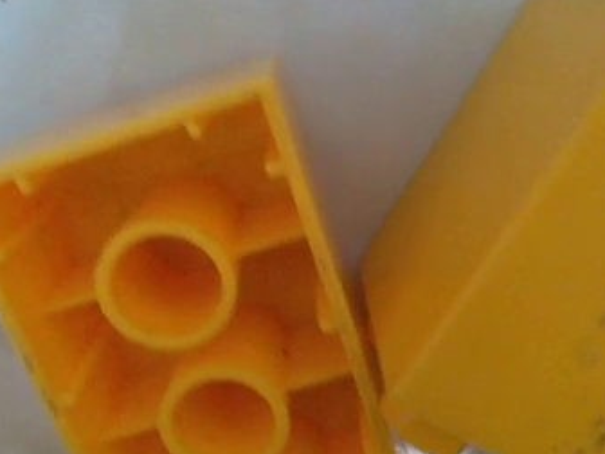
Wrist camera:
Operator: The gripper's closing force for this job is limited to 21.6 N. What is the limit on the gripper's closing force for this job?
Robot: The gripper's closing force is limited to 21.6 N.
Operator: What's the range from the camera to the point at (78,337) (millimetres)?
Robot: From where the picture was taken, the point at (78,337) is about 75 mm away.
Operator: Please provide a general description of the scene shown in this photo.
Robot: The photo is a close view of two plastic toy building bricks lying near each other on a pale surface. One brick shows its hollow underside, with round tubes and thin internal ribs, while the other presents its smooth outer faces. The image is slightly blurred.
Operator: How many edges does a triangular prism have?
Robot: A triangular prism has nine edges.
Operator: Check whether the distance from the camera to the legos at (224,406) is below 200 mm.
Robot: Yes.
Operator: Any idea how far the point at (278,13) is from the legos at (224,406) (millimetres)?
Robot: The distance from the point at (278,13) to the legos at (224,406) is 44 mm.
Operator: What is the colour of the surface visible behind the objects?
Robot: Pale greyish white
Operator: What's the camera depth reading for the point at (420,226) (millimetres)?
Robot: In this image, the depth of the point at (420,226) is roughly 77 mm.
